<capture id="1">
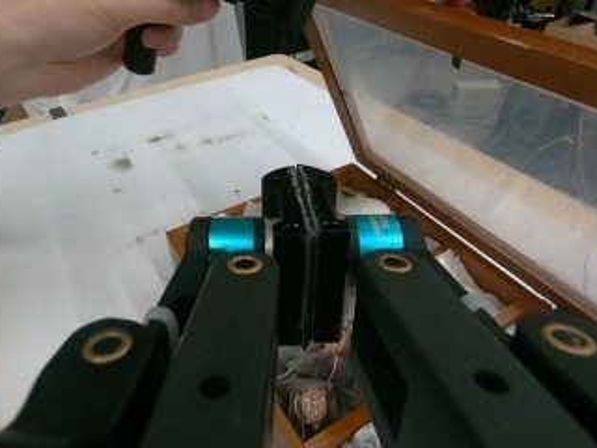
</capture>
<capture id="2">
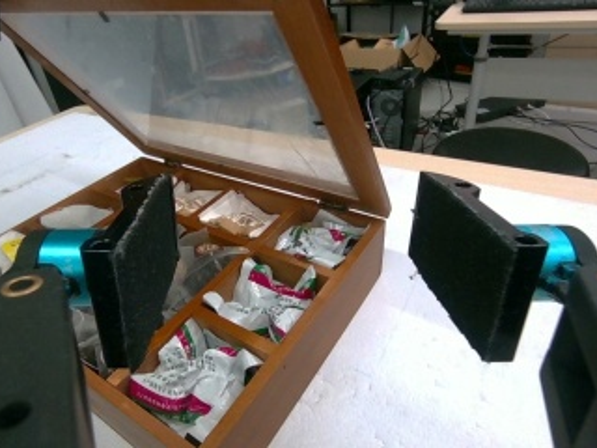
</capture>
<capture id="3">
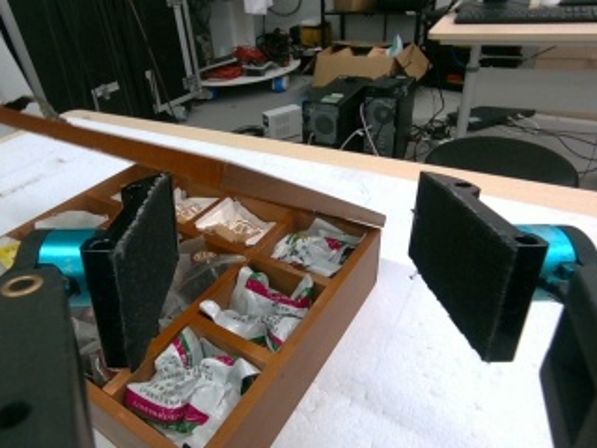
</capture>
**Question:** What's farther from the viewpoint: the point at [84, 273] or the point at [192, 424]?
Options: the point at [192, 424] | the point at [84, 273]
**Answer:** the point at [192, 424]

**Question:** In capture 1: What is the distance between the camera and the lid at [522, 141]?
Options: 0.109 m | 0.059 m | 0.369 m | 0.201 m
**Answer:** 0.201 m

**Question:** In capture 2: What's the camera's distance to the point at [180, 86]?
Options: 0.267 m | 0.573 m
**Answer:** 0.267 m

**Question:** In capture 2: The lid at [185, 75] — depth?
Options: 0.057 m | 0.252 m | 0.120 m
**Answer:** 0.252 m

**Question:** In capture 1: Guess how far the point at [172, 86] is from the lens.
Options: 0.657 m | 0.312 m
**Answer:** 0.657 m

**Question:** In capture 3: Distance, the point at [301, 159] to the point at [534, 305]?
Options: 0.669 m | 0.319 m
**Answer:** 0.319 m

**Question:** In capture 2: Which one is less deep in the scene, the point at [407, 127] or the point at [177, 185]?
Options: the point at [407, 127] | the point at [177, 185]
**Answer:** the point at [177, 185]

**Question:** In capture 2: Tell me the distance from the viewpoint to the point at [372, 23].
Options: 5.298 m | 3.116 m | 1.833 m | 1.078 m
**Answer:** 3.116 m

